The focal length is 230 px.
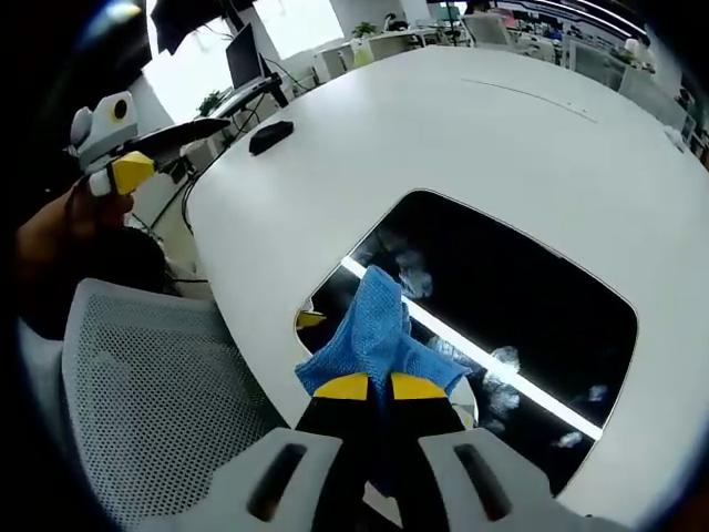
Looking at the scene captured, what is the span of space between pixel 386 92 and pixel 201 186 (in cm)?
48.9

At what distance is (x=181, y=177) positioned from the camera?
2.703 metres

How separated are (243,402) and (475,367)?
0.187 metres

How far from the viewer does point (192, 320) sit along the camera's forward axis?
184 mm

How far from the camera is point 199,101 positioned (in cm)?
209.0

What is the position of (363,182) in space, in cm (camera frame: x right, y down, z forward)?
(-0.2, -9.1, 23.4)

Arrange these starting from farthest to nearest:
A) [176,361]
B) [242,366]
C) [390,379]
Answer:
[242,366] > [176,361] > [390,379]

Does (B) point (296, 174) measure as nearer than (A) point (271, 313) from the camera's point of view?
No

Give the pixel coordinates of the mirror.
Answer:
[497, 309]

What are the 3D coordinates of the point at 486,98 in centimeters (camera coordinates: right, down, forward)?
(21.2, -29.8, 28.5)

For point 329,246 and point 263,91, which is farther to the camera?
point 263,91

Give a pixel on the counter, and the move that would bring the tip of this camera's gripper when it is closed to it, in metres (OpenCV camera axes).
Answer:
(465, 133), offset (0.115, -0.225, 0.110)

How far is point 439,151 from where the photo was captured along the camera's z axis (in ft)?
0.755

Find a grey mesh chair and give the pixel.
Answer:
(155, 399)

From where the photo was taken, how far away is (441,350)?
0.129 m

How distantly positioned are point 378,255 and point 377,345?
87 mm

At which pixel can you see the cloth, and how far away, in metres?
(371, 327), 0.108 metres

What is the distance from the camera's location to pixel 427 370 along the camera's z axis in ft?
0.335

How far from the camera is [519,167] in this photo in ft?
0.614

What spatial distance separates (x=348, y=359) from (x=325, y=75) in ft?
16.183

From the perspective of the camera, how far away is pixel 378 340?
0.341 feet
